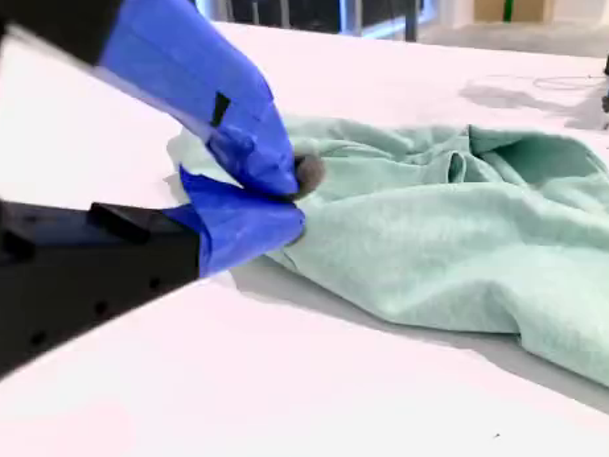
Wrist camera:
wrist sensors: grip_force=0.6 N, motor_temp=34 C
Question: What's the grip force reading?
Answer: 0.6 N

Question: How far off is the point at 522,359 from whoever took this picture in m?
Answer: 0.170 m.

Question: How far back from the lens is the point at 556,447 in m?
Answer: 0.142 m.

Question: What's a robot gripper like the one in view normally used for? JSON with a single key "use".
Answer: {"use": "grasping and moving objects"}

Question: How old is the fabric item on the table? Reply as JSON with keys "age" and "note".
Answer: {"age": null, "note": "can't tell from a photo"}

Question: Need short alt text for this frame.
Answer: Blue-tipped gripper at mint green cloth on a white table

